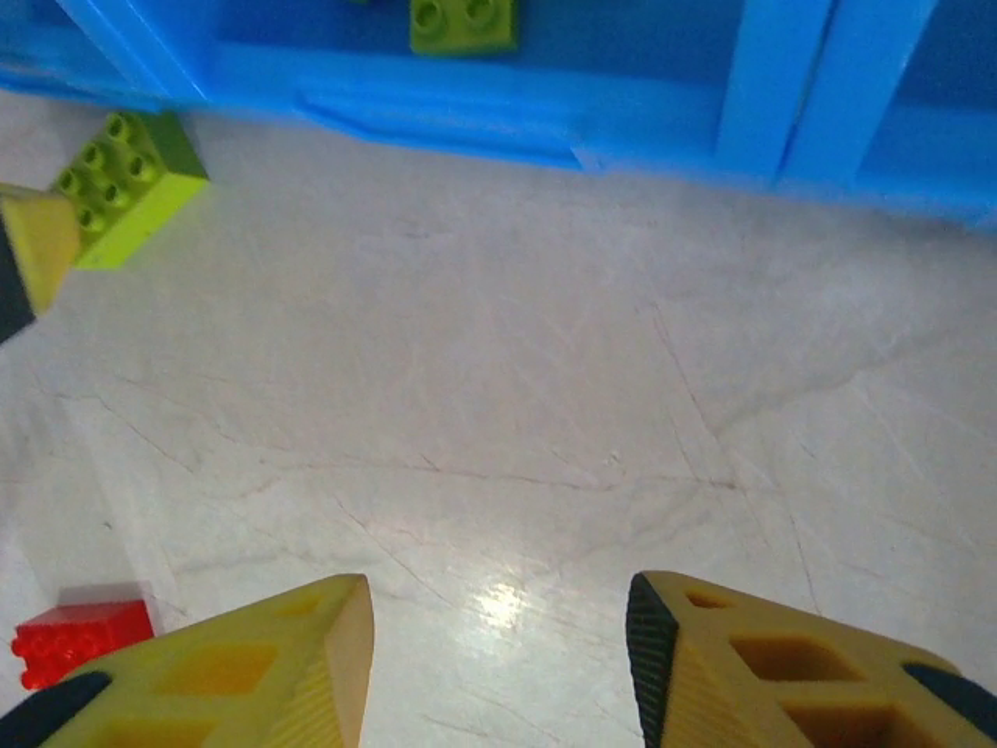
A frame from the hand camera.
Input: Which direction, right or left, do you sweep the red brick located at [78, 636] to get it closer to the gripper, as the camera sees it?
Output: Right
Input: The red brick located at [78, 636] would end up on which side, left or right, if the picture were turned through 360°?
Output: Left
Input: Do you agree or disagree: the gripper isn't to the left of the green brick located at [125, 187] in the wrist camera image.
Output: Agree
